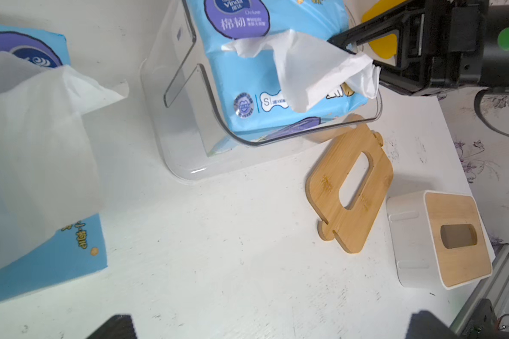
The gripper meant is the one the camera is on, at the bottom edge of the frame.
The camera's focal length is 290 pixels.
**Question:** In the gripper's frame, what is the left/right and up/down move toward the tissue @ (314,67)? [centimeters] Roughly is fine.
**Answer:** right: 3, up: 6

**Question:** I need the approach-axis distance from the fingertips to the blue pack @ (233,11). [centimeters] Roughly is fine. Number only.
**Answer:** 14

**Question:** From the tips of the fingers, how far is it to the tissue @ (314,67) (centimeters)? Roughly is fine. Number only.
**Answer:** 14

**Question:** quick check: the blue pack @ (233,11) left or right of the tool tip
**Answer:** left

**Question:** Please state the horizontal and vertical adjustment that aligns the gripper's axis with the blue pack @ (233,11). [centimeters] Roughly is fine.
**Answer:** left: 2, up: 9

